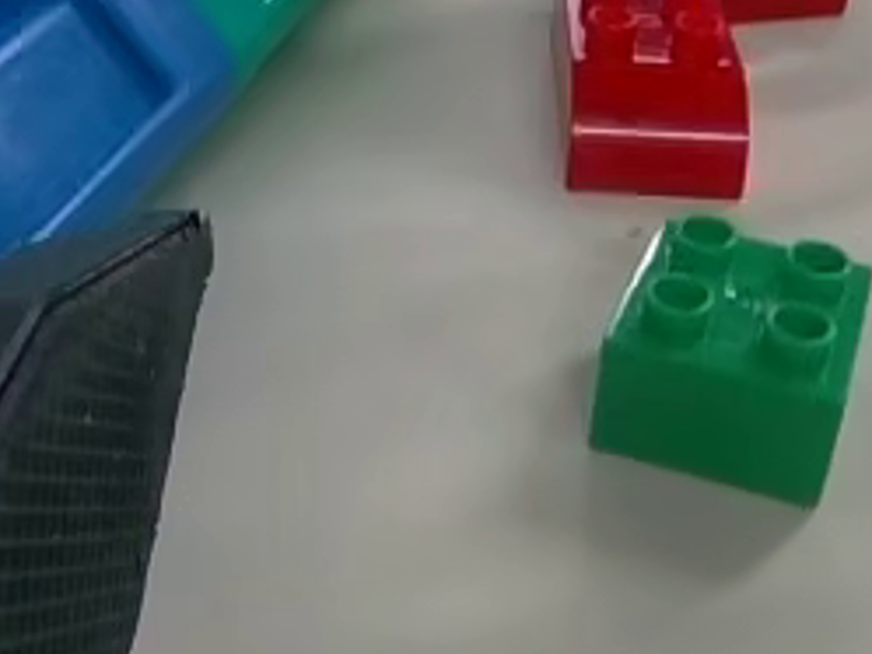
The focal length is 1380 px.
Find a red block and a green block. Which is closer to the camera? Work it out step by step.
Red block: pixel (656, 96), depth ≈ 25.0 cm
Green block: pixel (726, 365), depth ≈ 17.9 cm
Compare the depths: 17.9 < 25.0
Answer: green block
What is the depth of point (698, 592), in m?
0.17
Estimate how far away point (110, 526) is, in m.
0.08
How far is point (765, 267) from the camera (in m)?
0.20
